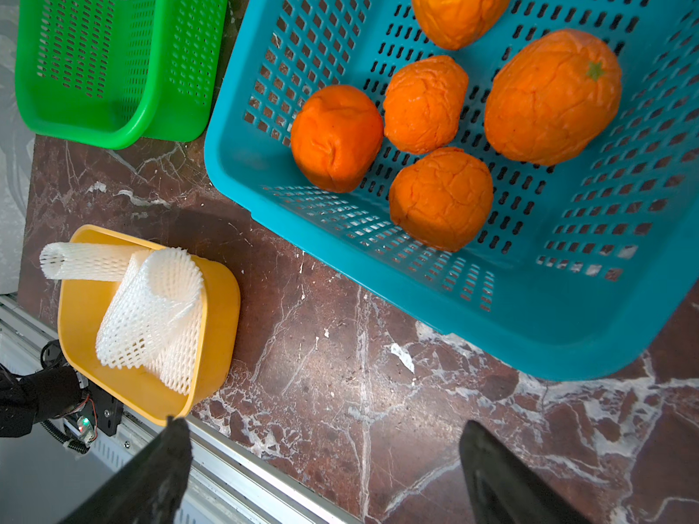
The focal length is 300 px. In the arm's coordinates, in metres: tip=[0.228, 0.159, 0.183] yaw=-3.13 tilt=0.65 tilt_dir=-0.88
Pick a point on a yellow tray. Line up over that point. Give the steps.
Yellow tray: pixel (140, 389)
Where the gripper would land: (412, 332)
Gap right in the image ≈ -0.283 m
Gap up in the image ≈ -0.074 m
Image right, in the arm's axes = (cos(yaw), sin(yaw)) = (cos(-3.13), sin(-3.13)) = (-1.000, -0.012)
Image up, in the arm's axes = (-sin(yaw), cos(yaw)) = (0.012, -1.000)
Move = gap right · image right + gap up · image up = -0.283 · (-1.000, -0.012) + (-0.074) · (0.012, -1.000) = (0.282, 0.077) m
Goal = tip + move = (0.228, 0.159) + (0.282, 0.077) = (0.510, 0.236) m
Distance to move = √(0.282² + 0.077²) = 0.292 m
Lined up already (within 0.02 m)? 0.292 ≥ 0.02, so no
